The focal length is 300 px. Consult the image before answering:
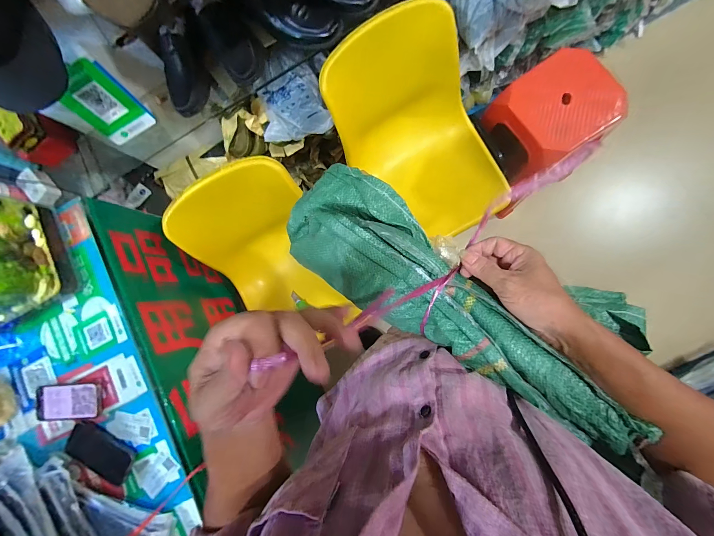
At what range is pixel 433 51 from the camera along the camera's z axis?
75.2cm

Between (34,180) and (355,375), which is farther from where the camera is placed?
(34,180)

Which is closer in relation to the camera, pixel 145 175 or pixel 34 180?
pixel 34 180

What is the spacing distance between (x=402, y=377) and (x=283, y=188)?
0.621 metres

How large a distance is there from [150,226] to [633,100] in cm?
191.3

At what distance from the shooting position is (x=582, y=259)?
1505 mm

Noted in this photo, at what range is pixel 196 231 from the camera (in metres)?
0.793

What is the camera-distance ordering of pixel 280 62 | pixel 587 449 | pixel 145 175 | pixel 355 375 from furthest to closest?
pixel 145 175, pixel 280 62, pixel 355 375, pixel 587 449

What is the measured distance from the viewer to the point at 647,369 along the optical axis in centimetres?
26.6

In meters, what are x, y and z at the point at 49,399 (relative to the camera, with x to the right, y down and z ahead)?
(-0.655, 0.280, 0.639)

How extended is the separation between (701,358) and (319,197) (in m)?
1.602

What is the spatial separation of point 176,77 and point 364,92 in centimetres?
43.7

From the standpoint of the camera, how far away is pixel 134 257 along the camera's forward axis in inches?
29.18

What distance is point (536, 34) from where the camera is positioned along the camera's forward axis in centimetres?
102.4

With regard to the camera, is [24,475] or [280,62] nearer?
[24,475]

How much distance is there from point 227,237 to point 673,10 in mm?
2066

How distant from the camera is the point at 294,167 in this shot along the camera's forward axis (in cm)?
121.0

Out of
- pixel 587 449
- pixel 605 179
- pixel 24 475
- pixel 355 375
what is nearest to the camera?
pixel 587 449

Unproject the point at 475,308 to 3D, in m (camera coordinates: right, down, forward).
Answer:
(0.130, 0.044, 0.329)

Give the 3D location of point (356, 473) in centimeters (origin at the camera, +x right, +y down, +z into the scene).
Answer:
(0.0, 17.0, 24.9)

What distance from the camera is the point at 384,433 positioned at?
0.281 m

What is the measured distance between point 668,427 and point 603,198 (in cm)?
152.3

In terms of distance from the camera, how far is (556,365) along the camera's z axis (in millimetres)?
295
